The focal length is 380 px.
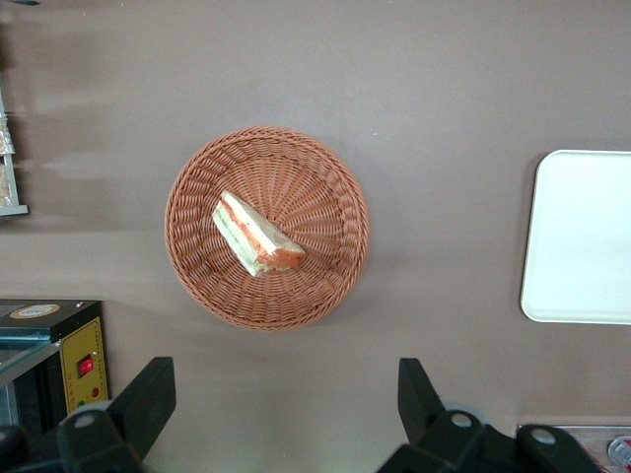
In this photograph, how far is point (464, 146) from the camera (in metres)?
0.57

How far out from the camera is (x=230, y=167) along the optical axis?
0.57m

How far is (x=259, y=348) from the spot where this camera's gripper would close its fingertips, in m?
0.49

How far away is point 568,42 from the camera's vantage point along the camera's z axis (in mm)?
539

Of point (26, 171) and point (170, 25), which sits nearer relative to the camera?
point (170, 25)

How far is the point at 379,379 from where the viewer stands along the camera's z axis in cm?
63.3

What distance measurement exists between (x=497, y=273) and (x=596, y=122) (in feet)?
0.85

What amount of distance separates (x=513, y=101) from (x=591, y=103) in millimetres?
112

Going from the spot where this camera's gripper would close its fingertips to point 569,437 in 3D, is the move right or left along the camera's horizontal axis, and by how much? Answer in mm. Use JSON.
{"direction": "right", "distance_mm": 76}

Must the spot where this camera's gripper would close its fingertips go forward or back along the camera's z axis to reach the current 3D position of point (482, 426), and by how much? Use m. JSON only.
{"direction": "back", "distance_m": 0.060}

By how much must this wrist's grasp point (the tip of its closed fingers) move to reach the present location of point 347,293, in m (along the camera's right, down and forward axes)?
(0.054, 0.022, 0.388)

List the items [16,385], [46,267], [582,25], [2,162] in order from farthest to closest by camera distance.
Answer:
[46,267] > [2,162] > [582,25] > [16,385]

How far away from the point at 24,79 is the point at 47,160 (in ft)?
0.39

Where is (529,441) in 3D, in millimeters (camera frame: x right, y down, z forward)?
(53, 50, 94)

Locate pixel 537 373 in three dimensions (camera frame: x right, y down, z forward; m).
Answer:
(0.360, 0.217, 0.623)

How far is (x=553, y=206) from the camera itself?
0.57 metres

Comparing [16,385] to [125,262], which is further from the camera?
[125,262]

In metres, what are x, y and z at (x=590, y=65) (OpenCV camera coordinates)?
(0.388, -0.251, 0.543)

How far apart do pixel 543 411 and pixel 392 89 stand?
0.58 meters

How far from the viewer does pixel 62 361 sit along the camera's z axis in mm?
534

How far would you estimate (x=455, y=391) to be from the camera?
63.3 centimetres

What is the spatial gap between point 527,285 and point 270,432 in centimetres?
48.9

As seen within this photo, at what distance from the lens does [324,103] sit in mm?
563

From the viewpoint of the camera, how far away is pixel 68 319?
0.55 metres

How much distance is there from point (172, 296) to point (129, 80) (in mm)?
336

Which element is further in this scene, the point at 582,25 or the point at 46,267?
the point at 46,267

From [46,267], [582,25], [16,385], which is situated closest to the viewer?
[16,385]
